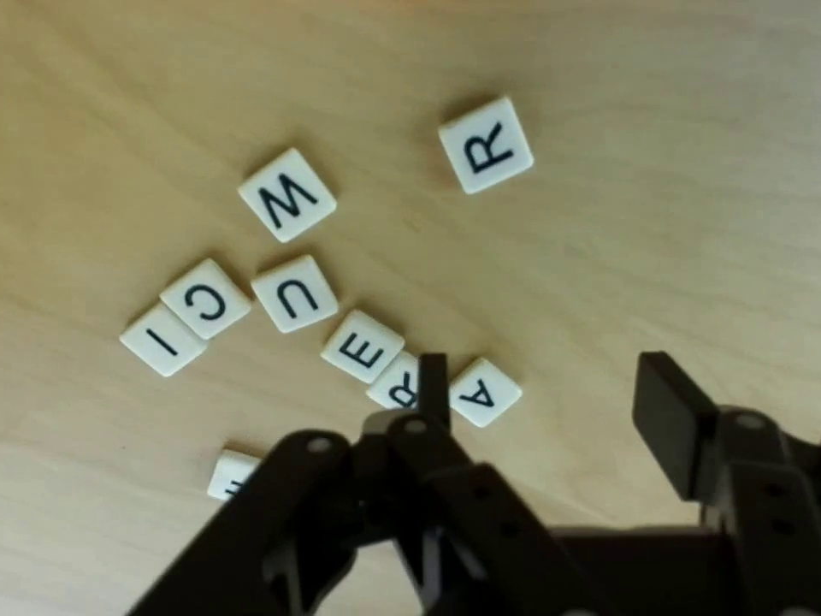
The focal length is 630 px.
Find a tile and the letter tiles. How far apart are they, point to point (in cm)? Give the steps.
Tile: at (484, 392), depth ~ 19.3 cm
Letter tiles: at (295, 293), depth ~ 17.4 cm
Gap in the image plane ~ 6.2 cm
Depth gap = 19.3 - 17.4 = 1.9 cm
Total distance = sqrt(gap in the image plane**2 + depth gap**2) = sqrt(6.2**2 + 1.9**2) = 6.5 cm
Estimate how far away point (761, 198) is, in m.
0.169
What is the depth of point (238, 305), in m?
0.176
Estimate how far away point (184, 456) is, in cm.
20.6
